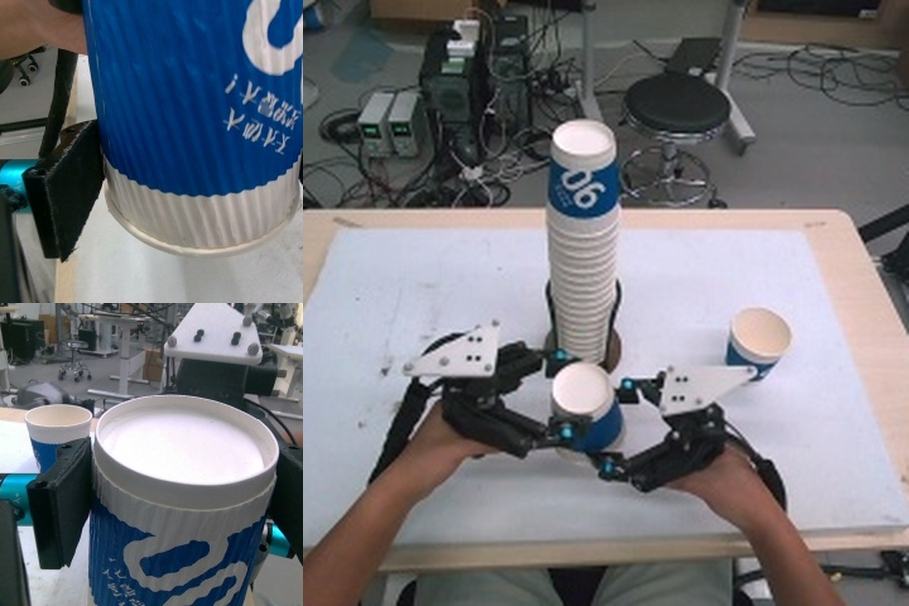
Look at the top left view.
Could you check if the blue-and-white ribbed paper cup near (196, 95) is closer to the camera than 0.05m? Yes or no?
no

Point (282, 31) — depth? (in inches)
2.6in

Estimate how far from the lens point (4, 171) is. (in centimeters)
8.6cm

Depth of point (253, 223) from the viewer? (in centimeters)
9.6cm

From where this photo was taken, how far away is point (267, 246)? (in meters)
0.182m

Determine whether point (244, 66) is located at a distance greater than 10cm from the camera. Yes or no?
no

